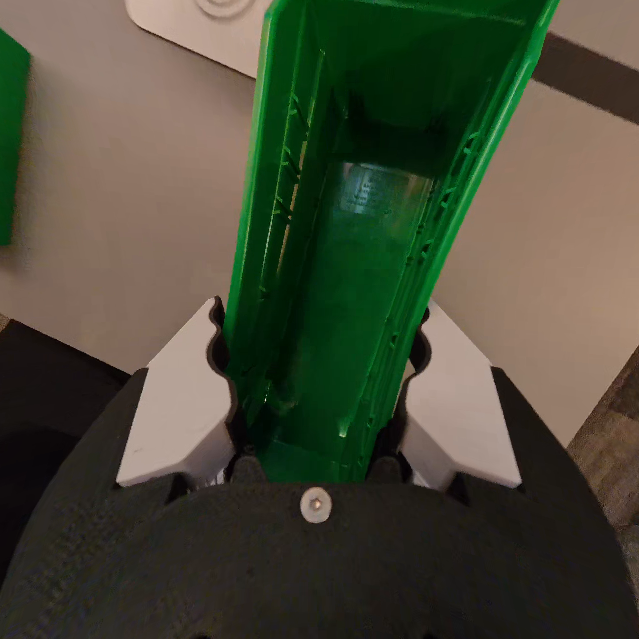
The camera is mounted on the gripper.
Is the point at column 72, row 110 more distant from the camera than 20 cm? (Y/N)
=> Y
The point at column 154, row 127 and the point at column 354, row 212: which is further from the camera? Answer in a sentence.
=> Measured from the camera, the farther of the point at column 154, row 127 and the point at column 354, row 212 is the point at column 154, row 127.
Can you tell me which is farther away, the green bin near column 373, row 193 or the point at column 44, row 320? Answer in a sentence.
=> Measured from the camera, the farther of the green bin near column 373, row 193 and the point at column 44, row 320 is the point at column 44, row 320.
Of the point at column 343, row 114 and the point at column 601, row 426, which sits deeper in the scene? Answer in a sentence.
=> Seen from the camera, of the point at column 343, row 114 and the point at column 601, row 426 the further one is the point at column 601, row 426.
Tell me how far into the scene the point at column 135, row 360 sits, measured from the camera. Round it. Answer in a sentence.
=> The camera sees the point at column 135, row 360 at a depth of 42 cm.
